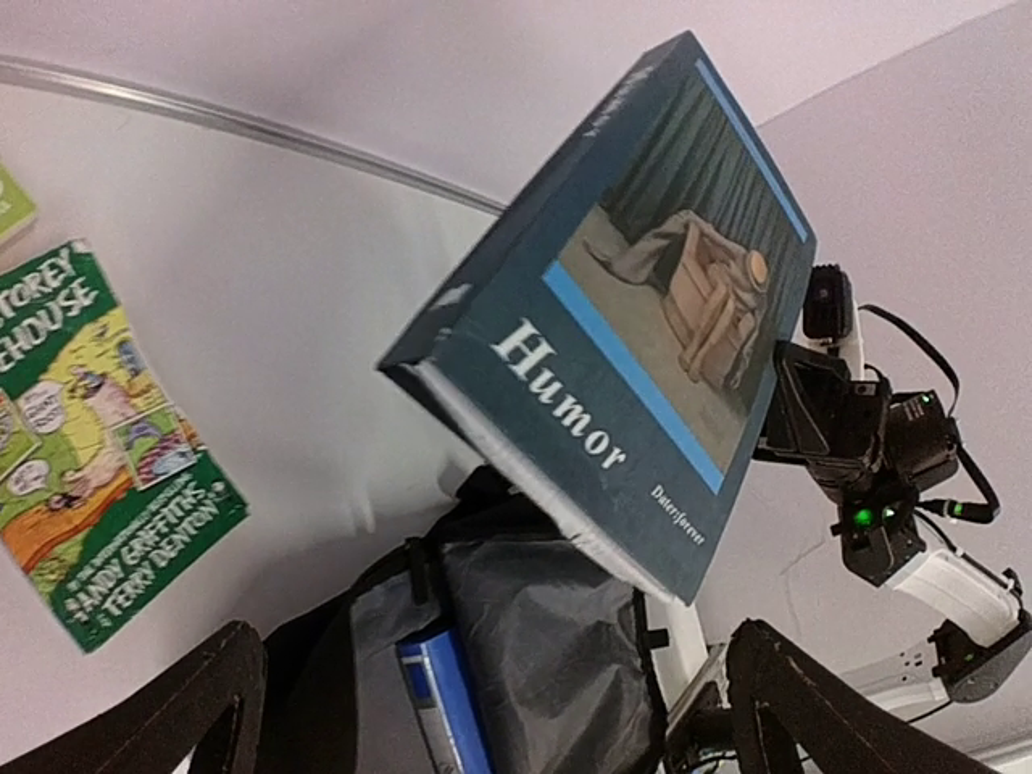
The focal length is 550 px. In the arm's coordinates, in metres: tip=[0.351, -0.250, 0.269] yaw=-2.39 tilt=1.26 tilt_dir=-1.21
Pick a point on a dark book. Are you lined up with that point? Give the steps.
Dark book: pixel (592, 347)
Going straight down, the gripper lands at: (141, 653)
Error right in the image: about 0.058 m
Error up in the image: about 0.113 m
Image right, in the arm's axes = (cos(yaw), sin(yaw)) = (cos(-2.39), sin(-2.39)) = (-0.731, -0.683)
Image up, in the arm's axes = (-sin(yaw), cos(yaw)) = (0.683, -0.731)
Move = error right * image right + error up * image up = 0.058 * (-0.731, -0.683) + 0.113 * (0.683, -0.731) = (0.035, -0.122) m
Target = tip + move = (0.351, -0.250) + (0.035, -0.122) = (0.386, -0.372) m
Length of the move = sqrt(0.035^2 + (-0.122)^2) = 0.127 m
Lined up (within 0.02 m)? 0.127 >= 0.02, so no
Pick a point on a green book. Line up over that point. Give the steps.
Green book: pixel (116, 495)
Going straight down, the gripper lands at: (141, 653)
Error right in the image: about -0.040 m
Error up in the image: about 0.076 m
Image right, in the arm's axes = (cos(yaw), sin(yaw)) = (cos(-2.39), sin(-2.39)) = (-0.731, -0.683)
Image up, in the arm's axes = (-sin(yaw), cos(yaw)) = (0.683, -0.731)
Move = error right * image right + error up * image up = -0.040 * (-0.731, -0.683) + 0.076 * (0.683, -0.731) = (0.081, -0.028) m
Target = tip + move = (0.351, -0.250) + (0.081, -0.028) = (0.432, -0.278) m
Length of the move = sqrt(0.081^2 + (-0.028)^2) = 0.086 m
Lined up to begin with (within 0.02 m)? 0.086 >= 0.02, so no
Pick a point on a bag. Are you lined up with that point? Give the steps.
Bag: pixel (553, 632)
Going straight down, the gripper lands at: (141, 653)
Error right in the image: about 0.273 m
Error up in the image: about 0.059 m
Image right, in the arm's axes = (cos(yaw), sin(yaw)) = (cos(-2.39), sin(-2.39)) = (-0.731, -0.683)
Image up, in the arm's axes = (-sin(yaw), cos(yaw)) = (0.683, -0.731)
Move = error right * image right + error up * image up = 0.273 * (-0.731, -0.683) + 0.059 * (0.683, -0.731) = (-0.159, -0.230) m
Target = tip + move = (0.351, -0.250) + (-0.159, -0.230) = (0.192, -0.480) m
Length of the move = sqrt((-0.159)^2 + (-0.230)^2) = 0.280 m
Lined up (within 0.02 m)? 0.280 >= 0.02, so no
